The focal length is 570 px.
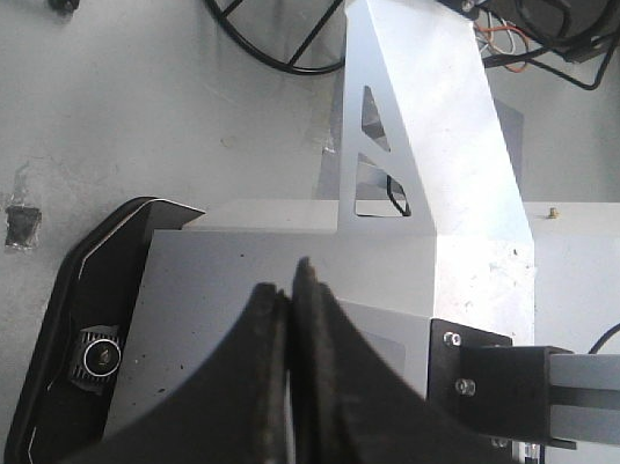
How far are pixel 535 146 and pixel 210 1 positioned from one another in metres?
1.067

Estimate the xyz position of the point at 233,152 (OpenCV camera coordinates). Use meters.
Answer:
(-0.154, -0.161, 1.129)

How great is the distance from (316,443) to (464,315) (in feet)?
1.411

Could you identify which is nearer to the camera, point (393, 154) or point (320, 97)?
point (393, 154)

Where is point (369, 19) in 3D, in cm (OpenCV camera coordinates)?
(4.1, -14.8, 38.8)

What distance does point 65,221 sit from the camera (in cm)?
92.7

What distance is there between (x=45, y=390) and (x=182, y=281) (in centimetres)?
24.0

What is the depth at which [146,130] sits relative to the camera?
3.388ft

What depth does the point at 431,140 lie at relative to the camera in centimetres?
45.2

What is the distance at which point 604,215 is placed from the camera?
0.551m

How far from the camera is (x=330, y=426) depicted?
0.074 meters

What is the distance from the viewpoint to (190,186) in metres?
1.064

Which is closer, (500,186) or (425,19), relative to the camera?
(425,19)

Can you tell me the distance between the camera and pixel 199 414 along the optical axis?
7.2cm

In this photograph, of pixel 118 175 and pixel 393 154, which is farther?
pixel 118 175

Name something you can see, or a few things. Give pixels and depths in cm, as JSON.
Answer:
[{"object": "white metal column", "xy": [421, 140], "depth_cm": 44.7}, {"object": "grey floor", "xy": [97, 117], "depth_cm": 98.7}]

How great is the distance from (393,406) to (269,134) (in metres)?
1.140

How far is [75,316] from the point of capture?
75.8 cm
